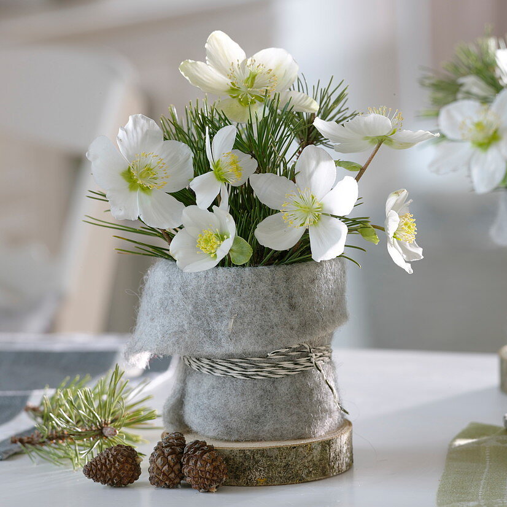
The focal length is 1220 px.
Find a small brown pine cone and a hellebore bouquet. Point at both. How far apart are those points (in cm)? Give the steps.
Small brown pine cone: at (115, 466), depth ~ 80.1 cm
Hellebore bouquet: at (251, 169), depth ~ 77.8 cm
Offset in the image plane ~ 21.4 cm
Depth offset = 80.1 - 77.8 = 2.3 cm
Straight-line distance = sqrt(offset in the image plane**2 + depth offset**2) = sqrt(21.4**2 + 2.3**2) = 21.5 cm
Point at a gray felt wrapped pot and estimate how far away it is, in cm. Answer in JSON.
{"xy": [243, 334], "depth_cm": 77.5}
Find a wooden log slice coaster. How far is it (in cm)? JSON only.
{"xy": [285, 458], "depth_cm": 80.0}
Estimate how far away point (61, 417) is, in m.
0.903
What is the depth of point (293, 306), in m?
0.784
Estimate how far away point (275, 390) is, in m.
0.802
